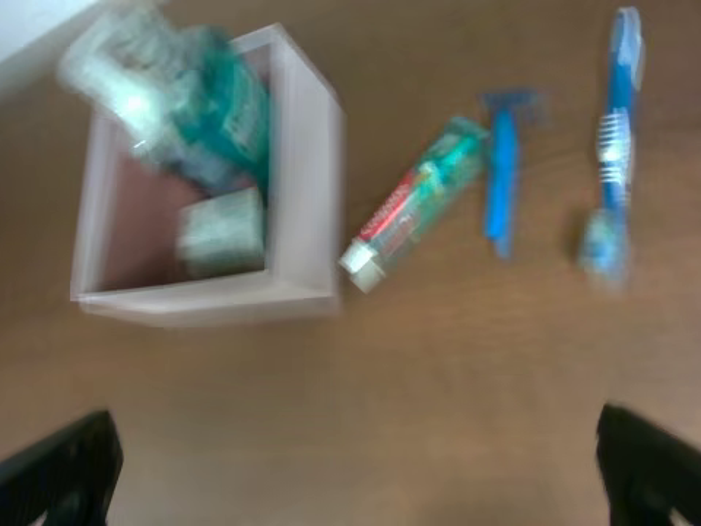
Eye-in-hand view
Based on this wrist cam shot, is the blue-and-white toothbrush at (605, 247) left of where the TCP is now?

Nope

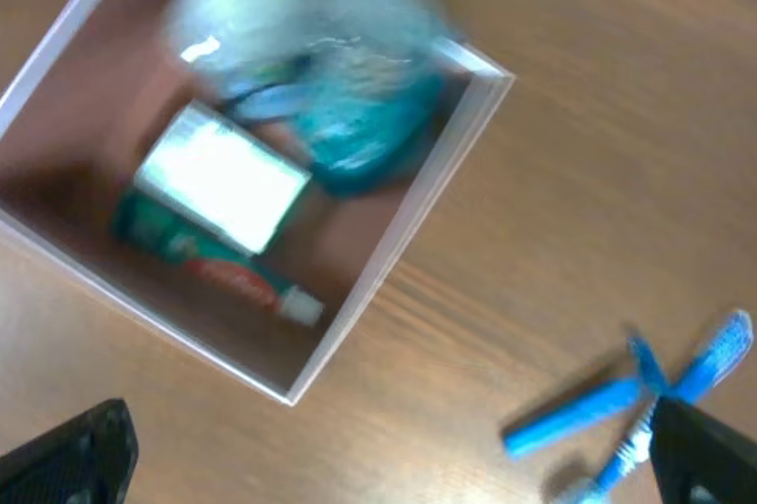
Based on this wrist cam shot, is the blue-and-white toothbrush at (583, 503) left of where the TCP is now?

Nope

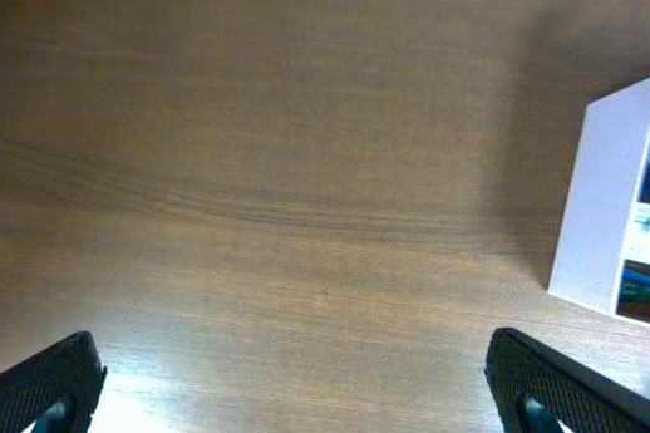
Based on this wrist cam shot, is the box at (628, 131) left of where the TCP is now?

Nope

